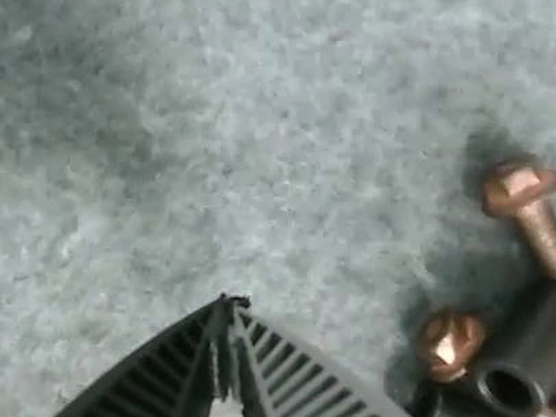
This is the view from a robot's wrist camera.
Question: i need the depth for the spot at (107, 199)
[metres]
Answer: About 0.167 m.

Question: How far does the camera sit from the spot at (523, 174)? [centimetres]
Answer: I'd say 15.7 cm.

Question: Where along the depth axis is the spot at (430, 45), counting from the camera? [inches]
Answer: About 6.7 in from the camera.

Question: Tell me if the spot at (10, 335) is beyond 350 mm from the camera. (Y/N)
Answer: N

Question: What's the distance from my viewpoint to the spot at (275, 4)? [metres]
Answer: 0.168 m, roughly.

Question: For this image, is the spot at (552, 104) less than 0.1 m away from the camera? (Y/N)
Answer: N

